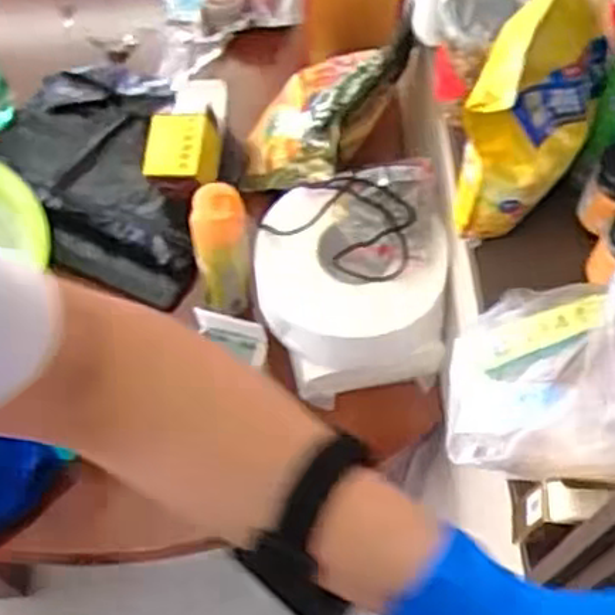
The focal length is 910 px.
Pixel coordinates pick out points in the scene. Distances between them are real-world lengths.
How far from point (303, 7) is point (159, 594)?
1.077m

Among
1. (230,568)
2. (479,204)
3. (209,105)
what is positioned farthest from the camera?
(230,568)

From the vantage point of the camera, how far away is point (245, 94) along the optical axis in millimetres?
1528

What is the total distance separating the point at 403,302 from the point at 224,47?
0.618 metres

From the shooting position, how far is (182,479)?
1.345 ft

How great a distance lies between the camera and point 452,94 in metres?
1.038

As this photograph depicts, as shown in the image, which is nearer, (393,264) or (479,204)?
(479,204)

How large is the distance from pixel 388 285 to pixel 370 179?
4.92 inches

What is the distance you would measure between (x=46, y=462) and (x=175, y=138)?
1.571 ft

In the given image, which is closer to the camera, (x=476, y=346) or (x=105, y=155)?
(x=476, y=346)

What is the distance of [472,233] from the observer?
3.206 ft

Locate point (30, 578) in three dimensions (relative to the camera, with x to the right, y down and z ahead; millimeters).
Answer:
(-514, 503, 1667)

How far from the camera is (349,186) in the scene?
1.062 m

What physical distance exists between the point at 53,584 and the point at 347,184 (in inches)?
42.53

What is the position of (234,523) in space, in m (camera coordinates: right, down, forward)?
(-0.033, 0.099, 0.411)

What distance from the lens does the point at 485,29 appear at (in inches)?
37.19

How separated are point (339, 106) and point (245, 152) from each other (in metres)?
0.242

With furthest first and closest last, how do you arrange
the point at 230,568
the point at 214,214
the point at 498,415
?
the point at 230,568, the point at 214,214, the point at 498,415

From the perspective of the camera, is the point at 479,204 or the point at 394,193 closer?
the point at 479,204

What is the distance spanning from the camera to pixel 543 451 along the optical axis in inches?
31.74

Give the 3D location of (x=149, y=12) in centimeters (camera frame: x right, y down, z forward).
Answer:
(-25.3, -47.3, 149.9)

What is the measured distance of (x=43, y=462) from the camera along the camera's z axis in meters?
1.082

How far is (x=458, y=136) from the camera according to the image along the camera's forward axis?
3.499ft
